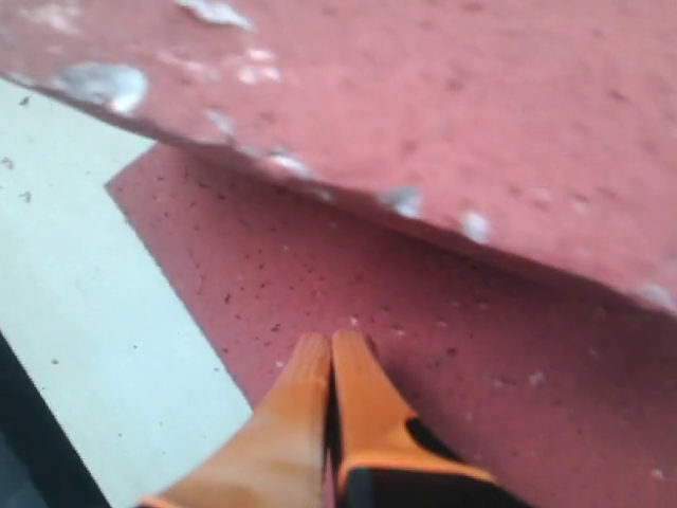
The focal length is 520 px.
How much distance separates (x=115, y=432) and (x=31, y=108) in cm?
13.9

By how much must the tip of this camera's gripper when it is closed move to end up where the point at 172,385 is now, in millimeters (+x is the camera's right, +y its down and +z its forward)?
(-64, 28, 84)

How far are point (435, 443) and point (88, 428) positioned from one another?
194mm

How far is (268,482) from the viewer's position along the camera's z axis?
0.063 metres

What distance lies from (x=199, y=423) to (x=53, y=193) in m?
0.116

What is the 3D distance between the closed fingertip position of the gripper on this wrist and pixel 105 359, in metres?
0.136

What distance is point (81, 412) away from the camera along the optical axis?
0.220 m

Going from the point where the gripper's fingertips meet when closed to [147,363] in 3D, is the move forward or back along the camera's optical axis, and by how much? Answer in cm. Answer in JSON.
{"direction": "forward", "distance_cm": 8.8}

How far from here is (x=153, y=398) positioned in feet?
0.683

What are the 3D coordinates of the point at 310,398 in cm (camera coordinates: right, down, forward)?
(-0.4, 2.8, 8.6)

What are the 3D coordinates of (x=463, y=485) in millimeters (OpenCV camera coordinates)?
(15, 31, 64)

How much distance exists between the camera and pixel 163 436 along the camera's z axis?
8.18 inches

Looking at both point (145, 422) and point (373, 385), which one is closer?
point (373, 385)

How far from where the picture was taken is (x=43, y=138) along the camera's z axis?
0.222m

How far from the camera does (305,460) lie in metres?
0.068

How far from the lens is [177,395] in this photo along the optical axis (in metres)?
0.204

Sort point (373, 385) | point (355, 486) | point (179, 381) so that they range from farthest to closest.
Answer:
1. point (179, 381)
2. point (373, 385)
3. point (355, 486)

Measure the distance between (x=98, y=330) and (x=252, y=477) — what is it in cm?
17.7

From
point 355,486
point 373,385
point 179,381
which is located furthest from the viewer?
point 179,381

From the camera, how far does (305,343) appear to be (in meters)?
0.105

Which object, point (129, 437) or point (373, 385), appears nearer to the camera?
point (373, 385)

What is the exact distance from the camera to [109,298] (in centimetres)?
21.6

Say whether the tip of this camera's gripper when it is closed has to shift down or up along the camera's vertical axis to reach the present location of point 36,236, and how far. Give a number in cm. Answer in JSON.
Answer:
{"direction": "up", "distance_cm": 3.0}

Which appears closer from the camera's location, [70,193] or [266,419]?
[266,419]

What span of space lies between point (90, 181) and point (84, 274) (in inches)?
1.54

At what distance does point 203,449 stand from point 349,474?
0.508 feet

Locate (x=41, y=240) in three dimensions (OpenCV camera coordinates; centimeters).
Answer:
(-12.9, 0.4, 23.0)
